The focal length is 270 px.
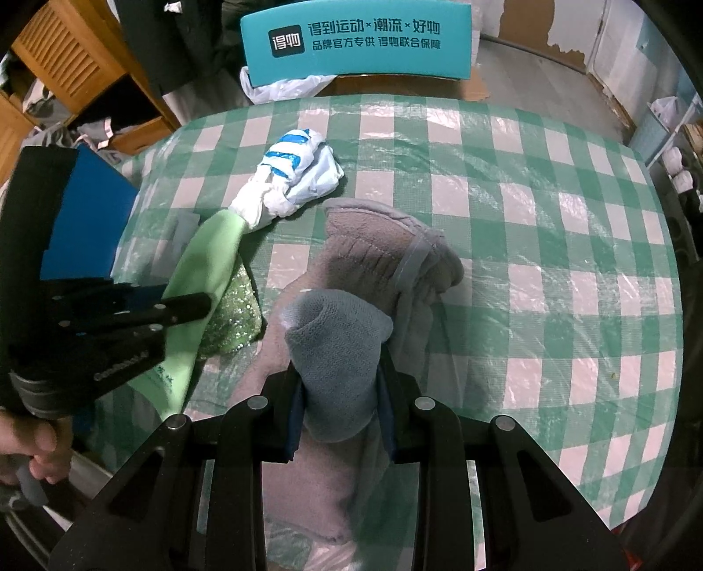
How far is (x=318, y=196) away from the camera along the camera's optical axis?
0.190 m

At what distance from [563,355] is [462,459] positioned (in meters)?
0.160

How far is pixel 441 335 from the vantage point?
167 millimetres

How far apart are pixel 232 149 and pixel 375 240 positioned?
194mm

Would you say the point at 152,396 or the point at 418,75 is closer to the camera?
the point at 152,396

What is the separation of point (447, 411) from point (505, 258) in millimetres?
146

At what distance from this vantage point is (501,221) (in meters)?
0.178

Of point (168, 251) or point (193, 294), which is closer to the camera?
point (193, 294)

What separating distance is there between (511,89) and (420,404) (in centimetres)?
114.4

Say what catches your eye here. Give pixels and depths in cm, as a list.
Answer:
- brown towel (378, 246): 13.3 cm
- grey sock (338, 352): 9.4 cm

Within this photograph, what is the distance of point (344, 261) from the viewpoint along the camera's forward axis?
14.1cm

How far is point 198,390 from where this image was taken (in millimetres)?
176

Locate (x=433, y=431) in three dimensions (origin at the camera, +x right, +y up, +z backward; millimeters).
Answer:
(26, -40, -64)

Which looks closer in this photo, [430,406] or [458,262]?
[430,406]

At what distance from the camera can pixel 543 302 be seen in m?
0.157

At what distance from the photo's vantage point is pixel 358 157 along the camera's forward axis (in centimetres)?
20.8

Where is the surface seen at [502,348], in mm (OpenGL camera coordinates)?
(110, -44, -156)

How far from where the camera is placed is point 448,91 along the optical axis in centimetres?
33.8
